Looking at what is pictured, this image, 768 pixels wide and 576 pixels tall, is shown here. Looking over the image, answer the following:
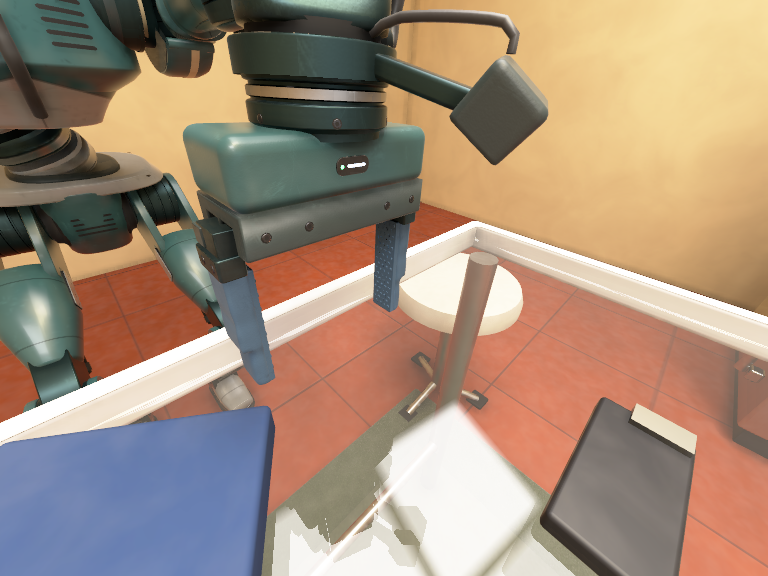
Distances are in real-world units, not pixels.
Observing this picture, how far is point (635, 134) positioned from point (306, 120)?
2299 millimetres

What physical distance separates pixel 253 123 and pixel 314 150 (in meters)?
0.031

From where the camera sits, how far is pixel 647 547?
0.449 feet

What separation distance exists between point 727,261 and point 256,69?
243.4 cm

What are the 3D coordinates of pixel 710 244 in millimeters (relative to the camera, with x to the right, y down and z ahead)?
(1777, -237, 1666)

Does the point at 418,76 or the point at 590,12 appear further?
the point at 590,12

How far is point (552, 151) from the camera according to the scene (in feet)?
6.681

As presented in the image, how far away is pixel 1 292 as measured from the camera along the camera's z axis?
1.702ft

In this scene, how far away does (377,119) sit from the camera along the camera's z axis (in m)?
0.132

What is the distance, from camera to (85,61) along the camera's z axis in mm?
414

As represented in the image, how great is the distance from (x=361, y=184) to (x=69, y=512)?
0.192m

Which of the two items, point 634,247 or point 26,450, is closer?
point 26,450

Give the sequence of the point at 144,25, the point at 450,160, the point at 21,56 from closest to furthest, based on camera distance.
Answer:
the point at 21,56, the point at 144,25, the point at 450,160

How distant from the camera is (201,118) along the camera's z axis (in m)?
1.696

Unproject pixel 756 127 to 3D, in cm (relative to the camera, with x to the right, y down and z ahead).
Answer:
(172.8, -74.5, 142.0)

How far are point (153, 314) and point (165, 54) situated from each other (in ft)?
4.158

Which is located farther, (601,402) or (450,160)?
(450,160)

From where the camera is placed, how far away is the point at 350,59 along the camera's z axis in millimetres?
110

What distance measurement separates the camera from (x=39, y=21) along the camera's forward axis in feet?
1.202

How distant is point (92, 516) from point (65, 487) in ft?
0.076

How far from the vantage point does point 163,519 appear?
0.425 ft

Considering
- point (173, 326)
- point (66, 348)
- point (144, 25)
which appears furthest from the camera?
point (173, 326)

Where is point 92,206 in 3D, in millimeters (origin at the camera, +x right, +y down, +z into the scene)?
(-573, -160, 601)
